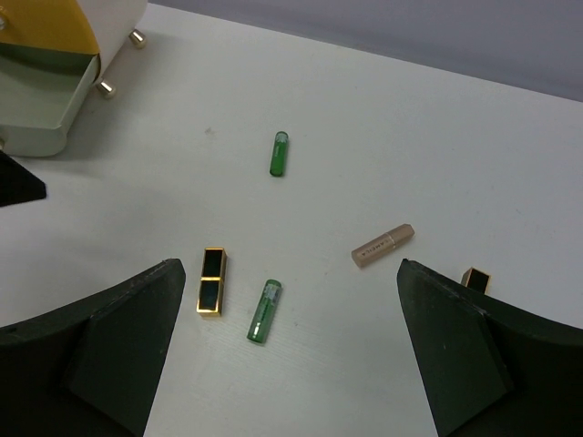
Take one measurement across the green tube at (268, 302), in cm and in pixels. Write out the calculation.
Real span ≈ 6.9 cm
Opposite edges: (254, 342), (276, 280)
Span in pixels = √((276 − 254)² + (342 − 280)²) = 66 px
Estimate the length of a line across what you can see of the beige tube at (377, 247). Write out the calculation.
Real span ≈ 8.0 cm
Opposite edges: (354, 260), (412, 229)
Span in pixels = √((412 − 354)² + (260 − 229)²) = 66 px
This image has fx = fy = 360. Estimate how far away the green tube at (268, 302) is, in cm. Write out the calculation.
Distance from the camera = focal length × real span ÷ span in pixels = 360 × 6.9 ÷ 66 = 37.6 cm
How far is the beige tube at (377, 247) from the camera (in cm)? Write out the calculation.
Distance from the camera = focal length × real span ÷ span in pixels = 360 × 8.0 ÷ 66 = 43.6 cm
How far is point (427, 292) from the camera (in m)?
0.12
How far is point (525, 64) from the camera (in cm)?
56.8
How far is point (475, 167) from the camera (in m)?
0.49
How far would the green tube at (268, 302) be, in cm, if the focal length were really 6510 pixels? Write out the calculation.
Distance from the camera = focal length × real span ÷ span in pixels = 6510 × 6.9 ÷ 66 = 680.6 cm
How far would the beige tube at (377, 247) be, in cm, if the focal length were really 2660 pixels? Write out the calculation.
Distance from the camera = focal length × real span ÷ span in pixels = 2660 × 8.0 ÷ 66 = 322.4 cm
